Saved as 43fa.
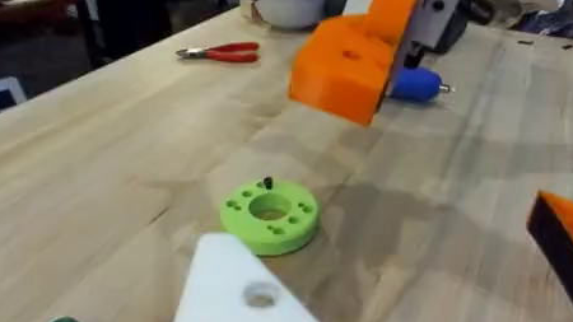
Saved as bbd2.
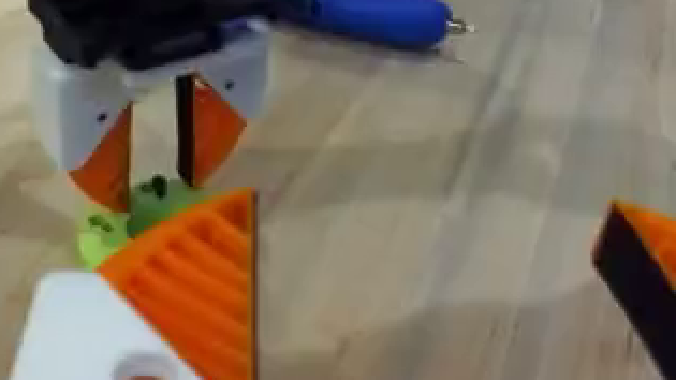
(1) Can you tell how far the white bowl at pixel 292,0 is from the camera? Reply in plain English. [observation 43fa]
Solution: In camera coordinates, the white bowl at pixel 292,0 has a depth of 81.8 centimetres.
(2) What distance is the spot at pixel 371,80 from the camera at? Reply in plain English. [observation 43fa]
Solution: The photo places the spot at pixel 371,80 at a depth of 18.9 centimetres.
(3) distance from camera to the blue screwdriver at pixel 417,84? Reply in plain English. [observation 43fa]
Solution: The depth at the blue screwdriver at pixel 417,84 is 60.6 centimetres.
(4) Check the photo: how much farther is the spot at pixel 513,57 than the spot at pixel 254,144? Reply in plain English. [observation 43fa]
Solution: The camera's distance to the spot at pixel 513,57 is greater than its distance to the spot at pixel 254,144 by 21.6 centimetres.
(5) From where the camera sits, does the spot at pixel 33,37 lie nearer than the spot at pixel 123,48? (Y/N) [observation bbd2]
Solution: N
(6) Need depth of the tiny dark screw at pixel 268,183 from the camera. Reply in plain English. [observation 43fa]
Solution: The camera sees the tiny dark screw at pixel 268,183 at a depth of 43.9 centimetres.
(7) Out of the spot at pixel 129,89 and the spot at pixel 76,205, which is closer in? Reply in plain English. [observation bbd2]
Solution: The nearer to the camera, of the spot at pixel 129,89 and the spot at pixel 76,205, is the spot at pixel 129,89.
